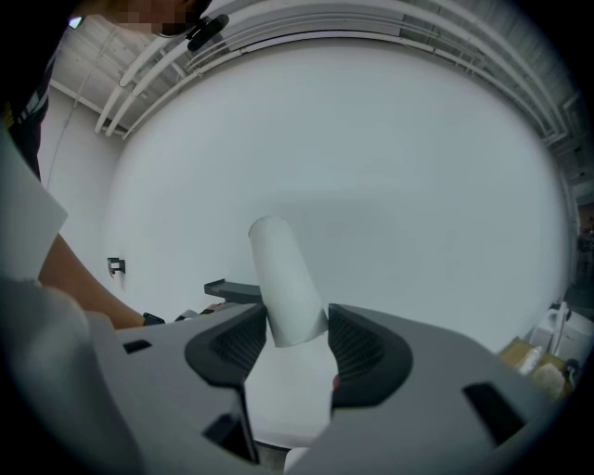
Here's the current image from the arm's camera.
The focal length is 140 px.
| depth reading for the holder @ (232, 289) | 30.3 centimeters |
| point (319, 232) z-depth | 35.3 centimeters |
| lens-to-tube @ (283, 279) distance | 10.4 centimeters |
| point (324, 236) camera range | 35.0 centimeters |
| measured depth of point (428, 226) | 29.9 centimeters |
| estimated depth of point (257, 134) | 41.7 centimeters |
